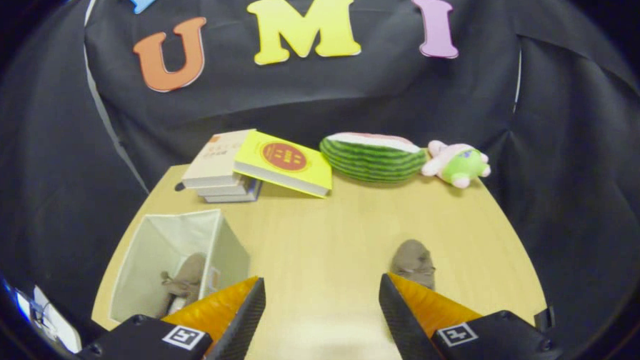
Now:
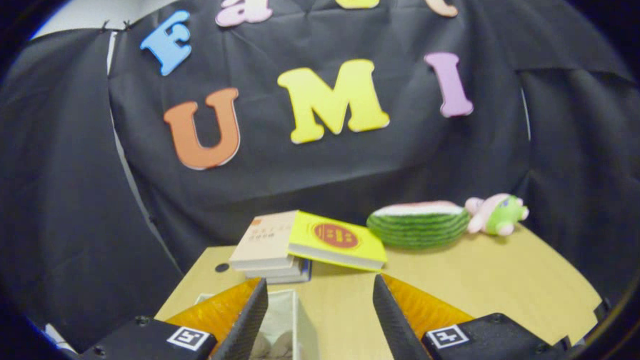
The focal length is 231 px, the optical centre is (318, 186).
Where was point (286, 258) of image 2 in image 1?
[232, 177]
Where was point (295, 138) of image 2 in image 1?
[258, 60]
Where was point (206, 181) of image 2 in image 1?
[169, 102]
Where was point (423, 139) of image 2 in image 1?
[395, 73]
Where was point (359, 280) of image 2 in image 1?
[302, 204]
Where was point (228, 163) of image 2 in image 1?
[192, 85]
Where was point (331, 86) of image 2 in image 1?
[302, 14]
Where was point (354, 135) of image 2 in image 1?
[321, 60]
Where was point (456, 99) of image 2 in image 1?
[439, 42]
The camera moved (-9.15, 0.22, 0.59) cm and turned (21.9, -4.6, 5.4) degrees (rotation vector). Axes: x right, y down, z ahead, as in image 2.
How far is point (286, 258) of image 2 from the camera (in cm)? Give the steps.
In image 1: (232, 177)
Lens distortion: too large to triangulate
Depth ≈ 53.3 cm
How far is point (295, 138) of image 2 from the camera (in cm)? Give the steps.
In image 1: (258, 60)
Lens distortion: too large to triangulate
Depth ≈ 76.5 cm
